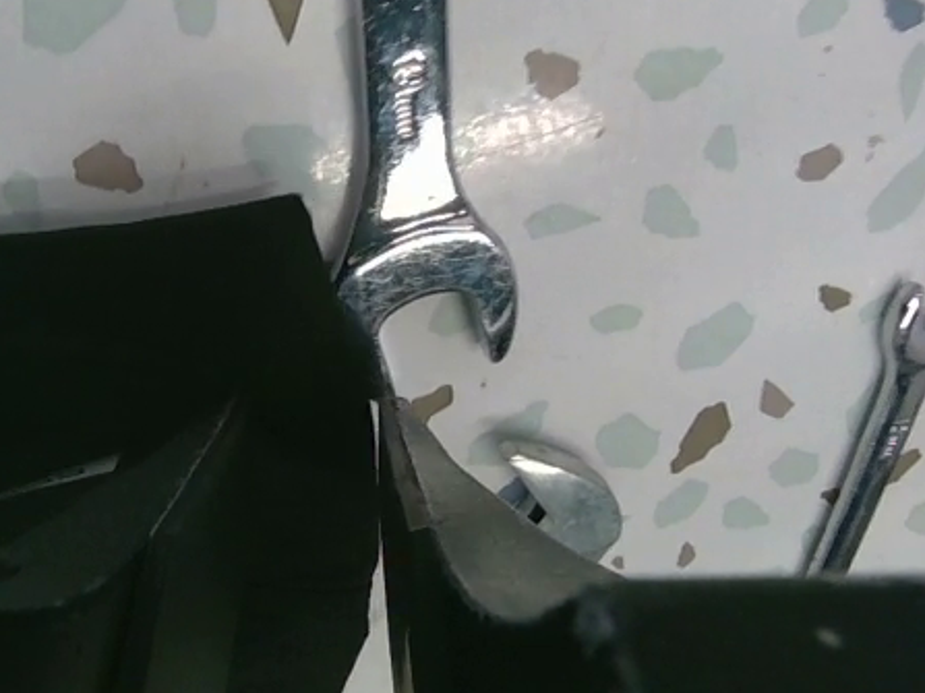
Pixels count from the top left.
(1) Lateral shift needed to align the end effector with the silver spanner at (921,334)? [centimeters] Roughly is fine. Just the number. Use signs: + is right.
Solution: 14
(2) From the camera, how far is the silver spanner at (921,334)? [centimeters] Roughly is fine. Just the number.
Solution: 19
